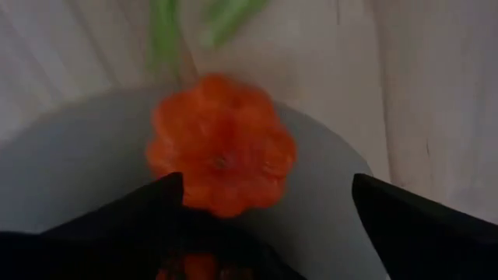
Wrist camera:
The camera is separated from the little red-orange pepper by 13.2 centimeters.
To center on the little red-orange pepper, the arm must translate left.
